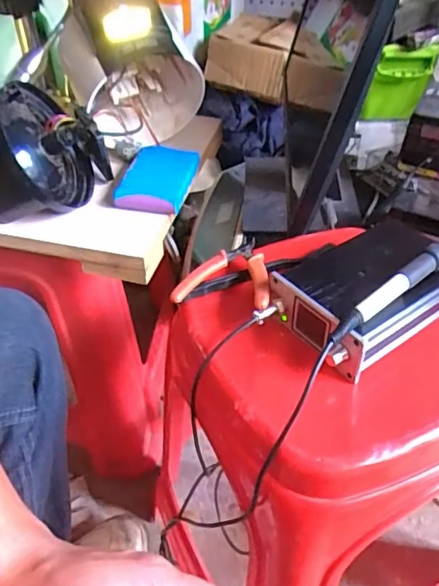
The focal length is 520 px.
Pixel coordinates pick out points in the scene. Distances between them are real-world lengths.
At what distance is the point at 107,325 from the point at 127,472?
0.946ft

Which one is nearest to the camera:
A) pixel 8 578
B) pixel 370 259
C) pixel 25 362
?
pixel 8 578

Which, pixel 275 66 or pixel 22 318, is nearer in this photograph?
pixel 22 318

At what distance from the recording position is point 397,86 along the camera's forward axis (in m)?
1.111

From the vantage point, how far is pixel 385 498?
1.295ft

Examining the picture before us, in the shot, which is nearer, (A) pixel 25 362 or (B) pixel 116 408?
(A) pixel 25 362

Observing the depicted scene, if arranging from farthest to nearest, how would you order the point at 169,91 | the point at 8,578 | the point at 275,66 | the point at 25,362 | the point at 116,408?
the point at 275,66 > the point at 116,408 > the point at 169,91 > the point at 25,362 > the point at 8,578

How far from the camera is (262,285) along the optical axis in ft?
1.540

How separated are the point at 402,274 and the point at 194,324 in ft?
0.617

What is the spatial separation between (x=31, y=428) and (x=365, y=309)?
28.3cm

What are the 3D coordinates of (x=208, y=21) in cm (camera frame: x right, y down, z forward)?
(-2.5, -61.6, 116.7)

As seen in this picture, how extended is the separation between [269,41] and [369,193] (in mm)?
449

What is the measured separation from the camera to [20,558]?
0.285m

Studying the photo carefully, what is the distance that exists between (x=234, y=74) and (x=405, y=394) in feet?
2.845

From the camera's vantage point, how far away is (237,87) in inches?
43.93

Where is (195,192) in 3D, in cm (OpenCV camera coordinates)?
(-5.6, -23.2, 120.9)

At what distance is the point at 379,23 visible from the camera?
444 millimetres

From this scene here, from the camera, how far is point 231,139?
3.804 feet

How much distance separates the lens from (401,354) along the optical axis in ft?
1.482

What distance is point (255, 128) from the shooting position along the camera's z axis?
3.749ft

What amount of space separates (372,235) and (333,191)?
351 millimetres

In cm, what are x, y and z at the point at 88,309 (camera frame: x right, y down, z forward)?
(-15.7, 2.0, 63.3)
